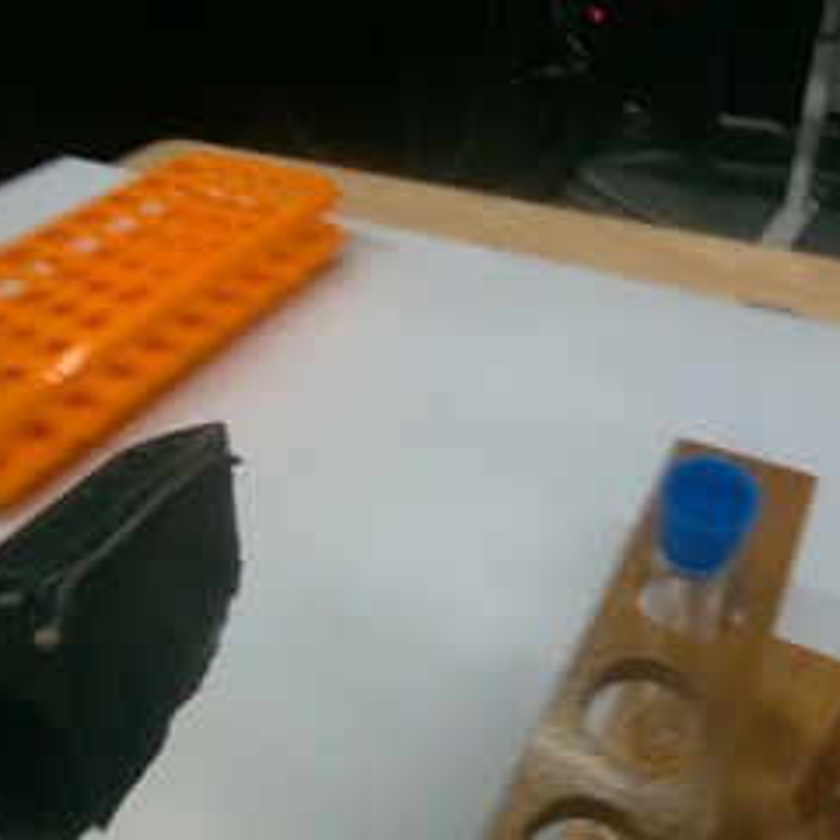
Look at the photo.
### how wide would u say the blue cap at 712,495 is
My estimate is 1.5cm.

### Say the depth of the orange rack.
Roughly 33.6cm.

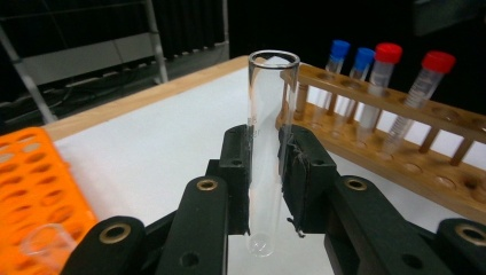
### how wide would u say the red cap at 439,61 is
My estimate is 2.3cm.

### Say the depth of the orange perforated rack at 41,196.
Roughly 20.0cm.

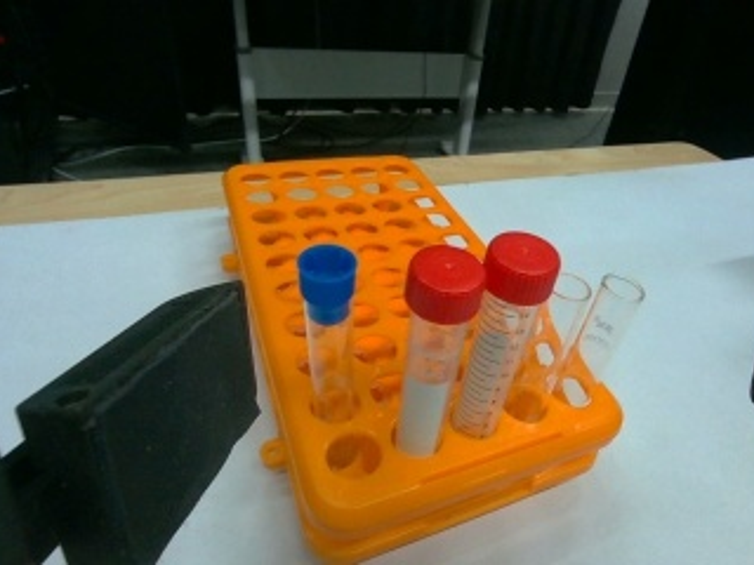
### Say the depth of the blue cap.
Roughly 14.2cm.

